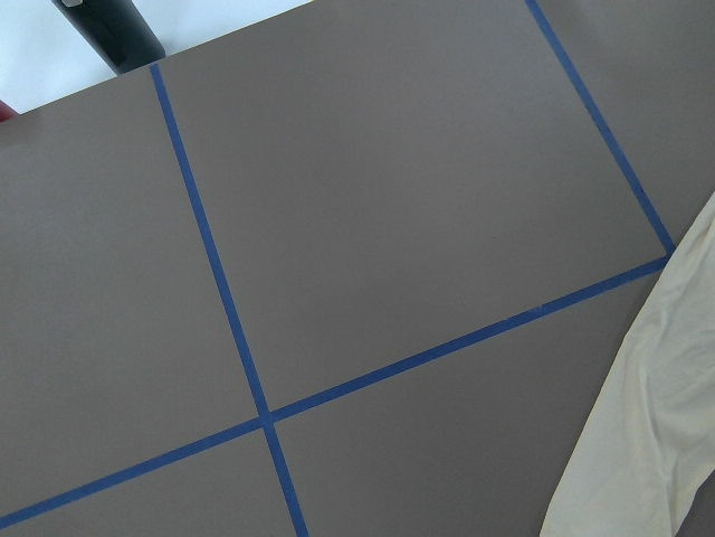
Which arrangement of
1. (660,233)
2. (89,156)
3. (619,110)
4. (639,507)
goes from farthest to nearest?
1. (89,156)
2. (619,110)
3. (660,233)
4. (639,507)

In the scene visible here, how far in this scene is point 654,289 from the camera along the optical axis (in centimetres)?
46.3

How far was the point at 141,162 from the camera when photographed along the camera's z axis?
0.542 m

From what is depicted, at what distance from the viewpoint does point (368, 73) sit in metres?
0.544

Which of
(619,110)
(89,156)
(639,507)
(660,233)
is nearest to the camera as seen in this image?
(639,507)

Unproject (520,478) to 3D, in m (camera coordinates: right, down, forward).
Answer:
(0.138, 0.176, 0.443)

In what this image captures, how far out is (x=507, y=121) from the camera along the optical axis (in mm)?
519

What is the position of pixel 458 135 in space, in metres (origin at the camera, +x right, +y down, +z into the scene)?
(0.100, -0.135, 0.519)

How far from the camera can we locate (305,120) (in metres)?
0.537

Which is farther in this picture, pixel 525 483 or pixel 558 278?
pixel 558 278

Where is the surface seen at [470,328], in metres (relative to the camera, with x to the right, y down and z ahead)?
(0.103, 0.052, 0.474)

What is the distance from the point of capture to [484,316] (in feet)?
1.562

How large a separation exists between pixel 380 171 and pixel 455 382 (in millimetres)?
215

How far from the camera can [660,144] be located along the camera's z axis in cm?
49.9

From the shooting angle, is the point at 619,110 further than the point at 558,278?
Yes

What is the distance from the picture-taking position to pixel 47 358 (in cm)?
50.2

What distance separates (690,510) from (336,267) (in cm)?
36.3

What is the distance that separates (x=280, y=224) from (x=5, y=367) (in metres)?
0.301

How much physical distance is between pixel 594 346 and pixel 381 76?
33.7 centimetres

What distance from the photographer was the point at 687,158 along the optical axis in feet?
1.620

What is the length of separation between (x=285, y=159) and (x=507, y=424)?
33.0 centimetres

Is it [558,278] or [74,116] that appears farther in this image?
[74,116]

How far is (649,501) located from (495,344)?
0.175 m
